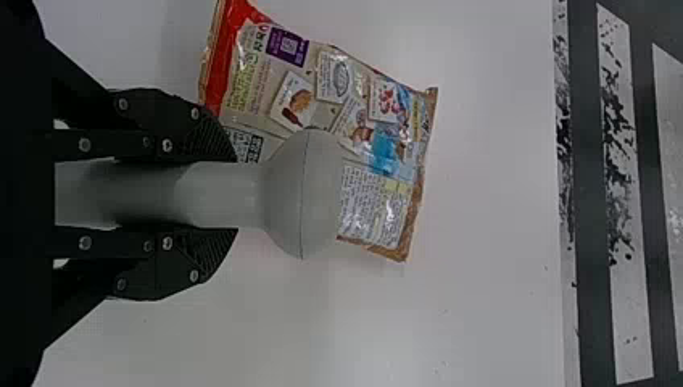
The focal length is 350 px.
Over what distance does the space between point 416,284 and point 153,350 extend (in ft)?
0.79

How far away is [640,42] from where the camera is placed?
244.2 centimetres

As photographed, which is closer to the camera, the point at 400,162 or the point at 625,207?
the point at 400,162

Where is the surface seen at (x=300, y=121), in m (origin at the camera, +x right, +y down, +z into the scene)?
(-0.035, -0.053, 0.267)

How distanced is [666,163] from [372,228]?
10.047 ft

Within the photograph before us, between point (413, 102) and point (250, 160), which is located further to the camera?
point (413, 102)

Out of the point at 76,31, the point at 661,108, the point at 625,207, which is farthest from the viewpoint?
the point at 661,108

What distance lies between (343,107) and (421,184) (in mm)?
107

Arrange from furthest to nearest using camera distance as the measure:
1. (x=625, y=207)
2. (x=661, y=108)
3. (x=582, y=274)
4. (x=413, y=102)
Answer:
(x=661, y=108)
(x=625, y=207)
(x=582, y=274)
(x=413, y=102)

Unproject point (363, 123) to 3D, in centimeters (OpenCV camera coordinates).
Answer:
(1.4, -5.8, 29.4)

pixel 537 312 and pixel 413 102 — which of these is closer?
pixel 413 102

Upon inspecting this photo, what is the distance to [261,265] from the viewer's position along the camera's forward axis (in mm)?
290

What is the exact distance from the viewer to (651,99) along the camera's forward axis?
242.6 centimetres

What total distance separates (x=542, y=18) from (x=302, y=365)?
0.59m

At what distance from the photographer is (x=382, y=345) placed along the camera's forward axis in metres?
0.34

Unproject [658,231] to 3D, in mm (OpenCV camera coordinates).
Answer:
(2019, 256, 2251)

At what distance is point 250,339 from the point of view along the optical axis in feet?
0.91

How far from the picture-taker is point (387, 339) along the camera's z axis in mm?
339

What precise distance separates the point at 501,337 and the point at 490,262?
9.0 centimetres

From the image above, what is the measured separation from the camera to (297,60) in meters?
0.26

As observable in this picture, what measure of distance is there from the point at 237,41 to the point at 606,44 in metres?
2.74

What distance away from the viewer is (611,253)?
1951mm

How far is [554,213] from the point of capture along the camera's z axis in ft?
1.61
